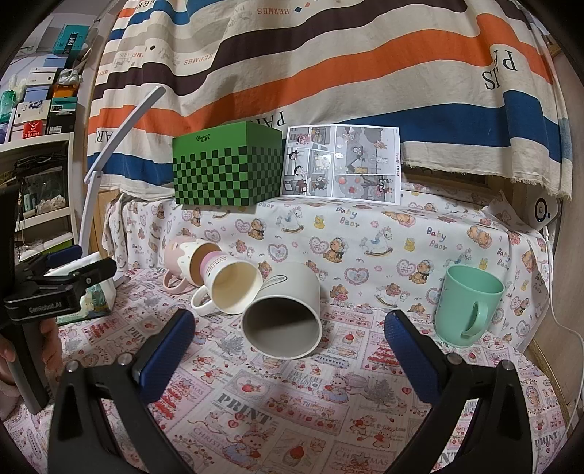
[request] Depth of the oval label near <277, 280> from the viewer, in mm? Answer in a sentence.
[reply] The distance from the camera to the oval label near <277, 280> is 244 mm.
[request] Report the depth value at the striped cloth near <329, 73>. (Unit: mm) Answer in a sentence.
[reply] Seen from the camera, the striped cloth near <329, 73> lies at a depth of 339 mm.
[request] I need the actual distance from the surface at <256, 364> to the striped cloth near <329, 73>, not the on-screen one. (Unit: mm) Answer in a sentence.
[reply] The 3D distance between the surface at <256, 364> and the striped cloth near <329, 73> comes to 495 mm.
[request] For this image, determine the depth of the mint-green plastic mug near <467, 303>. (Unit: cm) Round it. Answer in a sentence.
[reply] The distance between the lens and the mint-green plastic mug near <467, 303> is 19 cm.
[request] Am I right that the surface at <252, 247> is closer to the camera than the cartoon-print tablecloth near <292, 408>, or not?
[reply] no
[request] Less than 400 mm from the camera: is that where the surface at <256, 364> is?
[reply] yes
